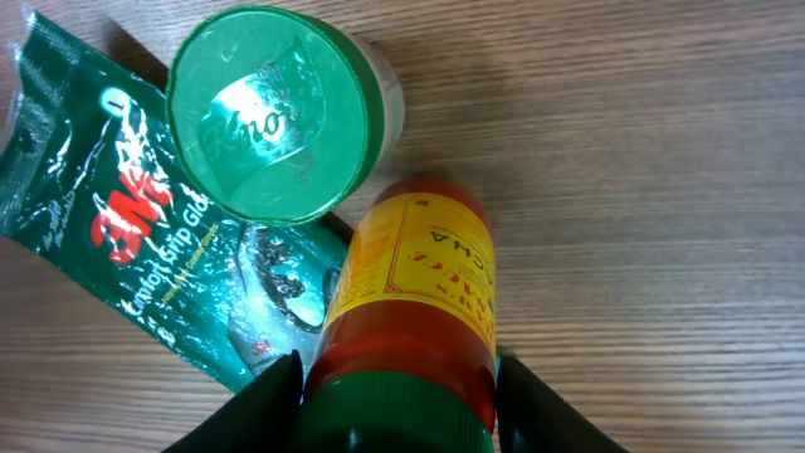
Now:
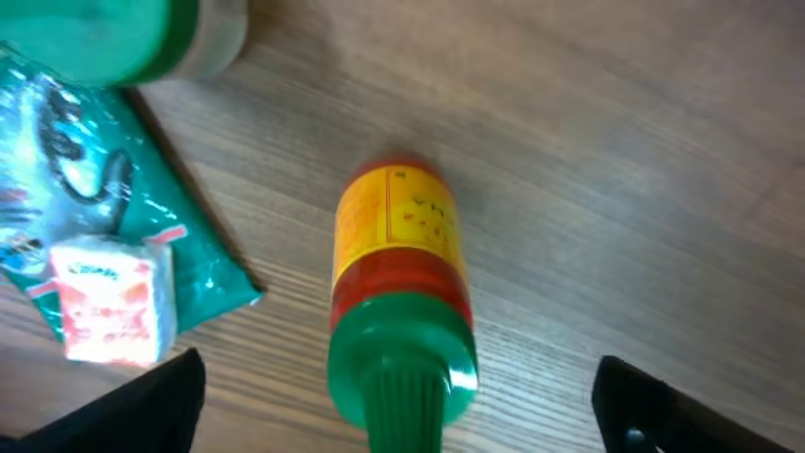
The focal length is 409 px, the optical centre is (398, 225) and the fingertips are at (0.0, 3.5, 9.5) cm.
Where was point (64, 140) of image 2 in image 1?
[283, 281]
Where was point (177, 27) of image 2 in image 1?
[374, 131]
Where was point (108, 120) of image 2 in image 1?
[310, 247]
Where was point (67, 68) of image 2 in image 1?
[292, 212]
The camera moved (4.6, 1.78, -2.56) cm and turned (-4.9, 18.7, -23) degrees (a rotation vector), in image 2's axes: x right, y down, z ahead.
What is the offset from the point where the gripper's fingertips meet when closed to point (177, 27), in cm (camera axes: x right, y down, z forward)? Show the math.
Match in image 1: (374, 131)
Lens distortion: small
Without the rotation = (374, 131) rotated by (4.9, -18.7, 23) degrees = (285, 57)
Parallax in x = 285 - 177 = 108 px
Pixels from centre = 285 - 398 = -113 px
Depth = (focal length * move right - pixels from centre * move ahead) / parallax = (409 * 4.6 - (-113) * (-2.56)) / 108 = (1881.4 - 289.28) / 108 = 1592.12 / 108 = 14.7 cm
Right of the camera = (x - centre x) * depth / focal length = (177 - 398) * 14.7 / 409 = -7.9 cm
Down from the camera = (y - centre y) * depth / focal length = (27 - 225) * 14.7 / 409 = -7.1 cm
From the fingertips = (right, down, depth) - fingertips = (-7.9, -7.1, 14.7) - (0.0, 3.5, 9.5) = (-7.9, -10.6, 5.2) cm
If I closed now, would that point be between the fingertips? no
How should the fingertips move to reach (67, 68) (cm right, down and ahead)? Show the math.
Match in image 1: (292, 212)
Lens distortion: small
Without the rotation = (292, 212) rotated by (4.9, -18.7, 23) degrees = (156, 96)
Parallax in x = 156 - 67 = 89 px
Pixels from centre = 156 - 398 = -242 px
Depth = (focal length * move right - pixels from centre * move ahead) / parallax = (409 * 4.6 - (-242) * (-2.56)) / 89 = (1881.4 - 619.52) / 89 = 1261.88 / 89 = 14.2 cm
Right of the camera = (x - centre x) * depth / focal length = (67 - 398) * 14.2 / 409 = -11.5 cm
Down from the camera = (y - centre y) * depth / focal length = (68 - 225) * 14.2 / 409 = -5.5 cm
From the fingertips = (right, down, depth) - fingertips = (-11.5, -5.5, 14.2) - (0.0, 3.5, 9.5) = (-11.5, -9.0, 4.7) cm
If I closed now, would that point be between the fingertips? no
